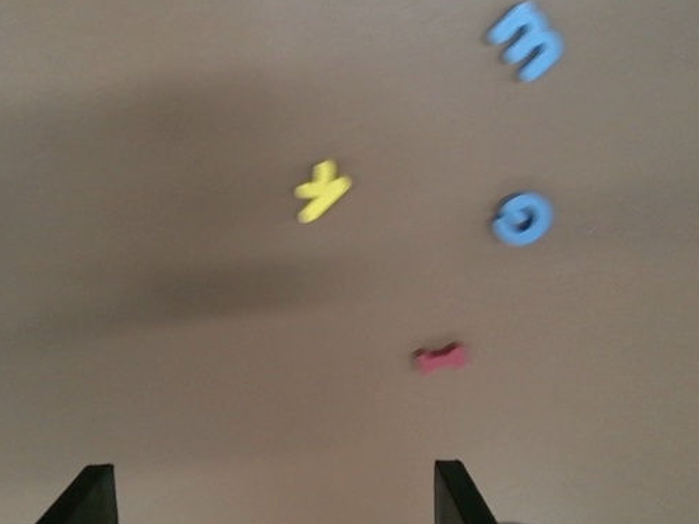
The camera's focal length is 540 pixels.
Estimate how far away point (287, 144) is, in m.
0.32
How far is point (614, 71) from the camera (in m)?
0.30
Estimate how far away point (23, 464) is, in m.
0.41
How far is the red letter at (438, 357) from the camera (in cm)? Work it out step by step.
Actual span: about 3.6 cm
Edges: (414, 363), (466, 352)
Apparent span = sqrt((466 - 414)^2 + (363 - 352)^2) = 53 px
Depth = focal length * actual span / apparent span = 540 * 3.6 / 53 = 36.7 cm
